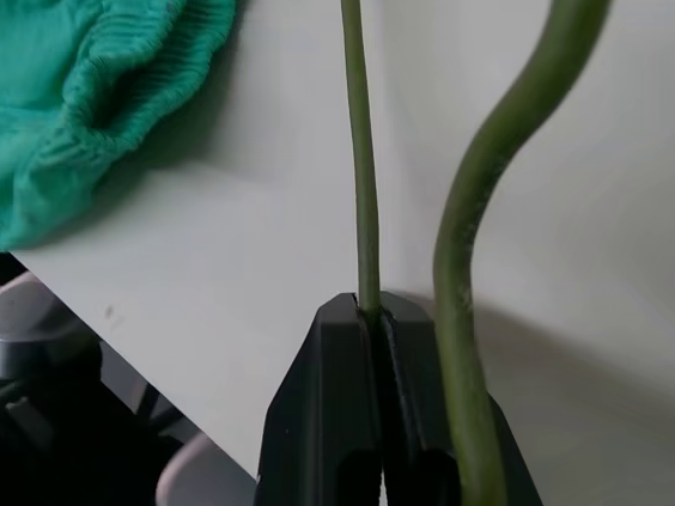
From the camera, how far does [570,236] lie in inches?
3.40

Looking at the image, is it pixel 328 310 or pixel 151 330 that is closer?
pixel 328 310

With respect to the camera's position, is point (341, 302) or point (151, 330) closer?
point (341, 302)

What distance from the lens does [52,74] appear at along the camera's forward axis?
5.63 inches

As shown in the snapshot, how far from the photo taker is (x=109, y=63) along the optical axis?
0.119 metres

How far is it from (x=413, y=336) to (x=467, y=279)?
1.5 cm

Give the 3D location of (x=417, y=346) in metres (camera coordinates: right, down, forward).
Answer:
(0.012, 0.014, 0.070)

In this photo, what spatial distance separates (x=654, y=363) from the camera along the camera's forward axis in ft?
0.272

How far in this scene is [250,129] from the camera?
124mm

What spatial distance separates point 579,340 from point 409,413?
44 mm

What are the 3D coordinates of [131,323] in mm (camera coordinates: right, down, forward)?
(-66, 23, 148)

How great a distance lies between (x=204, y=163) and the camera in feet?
0.430

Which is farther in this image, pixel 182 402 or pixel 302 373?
pixel 182 402

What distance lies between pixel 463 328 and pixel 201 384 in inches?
3.78

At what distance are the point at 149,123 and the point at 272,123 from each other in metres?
0.035

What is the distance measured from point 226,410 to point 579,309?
92mm

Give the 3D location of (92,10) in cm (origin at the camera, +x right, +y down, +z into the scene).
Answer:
(-6.9, -6.9, 13.0)

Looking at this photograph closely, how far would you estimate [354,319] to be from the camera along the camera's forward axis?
0.076 metres

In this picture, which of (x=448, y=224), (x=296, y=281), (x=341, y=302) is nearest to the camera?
(x=448, y=224)

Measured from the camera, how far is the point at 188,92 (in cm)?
12.4

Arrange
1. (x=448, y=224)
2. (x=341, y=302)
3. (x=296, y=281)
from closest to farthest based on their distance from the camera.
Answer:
(x=448, y=224) → (x=341, y=302) → (x=296, y=281)

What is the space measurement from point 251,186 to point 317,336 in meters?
0.063

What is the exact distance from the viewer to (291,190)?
0.117 meters
